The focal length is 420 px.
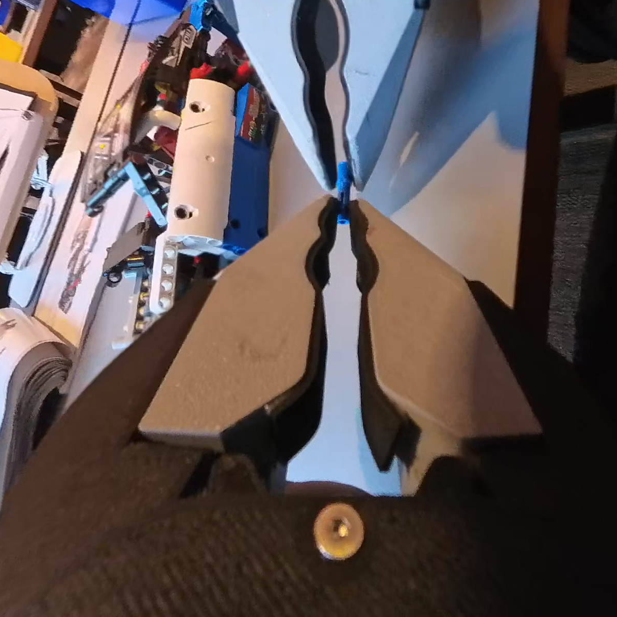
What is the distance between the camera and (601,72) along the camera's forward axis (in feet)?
2.226

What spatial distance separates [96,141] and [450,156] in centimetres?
20.1

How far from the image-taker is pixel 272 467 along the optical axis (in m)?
0.081

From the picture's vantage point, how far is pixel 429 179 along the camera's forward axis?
0.150m

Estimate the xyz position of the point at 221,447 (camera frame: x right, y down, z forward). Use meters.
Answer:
(-0.013, 0.020, 0.069)

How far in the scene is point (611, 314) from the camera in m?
0.278

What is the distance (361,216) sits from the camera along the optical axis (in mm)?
116

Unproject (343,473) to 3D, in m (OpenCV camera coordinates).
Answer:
(0.014, 0.057, 0.161)

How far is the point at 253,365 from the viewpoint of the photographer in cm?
7.9

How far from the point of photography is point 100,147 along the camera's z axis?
22.7 centimetres

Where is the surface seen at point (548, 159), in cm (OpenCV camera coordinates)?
(8.3, -5.2, 13.0)

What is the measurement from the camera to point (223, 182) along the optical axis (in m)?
0.207

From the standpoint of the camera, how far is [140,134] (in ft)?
0.718

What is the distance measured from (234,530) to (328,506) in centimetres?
1.1
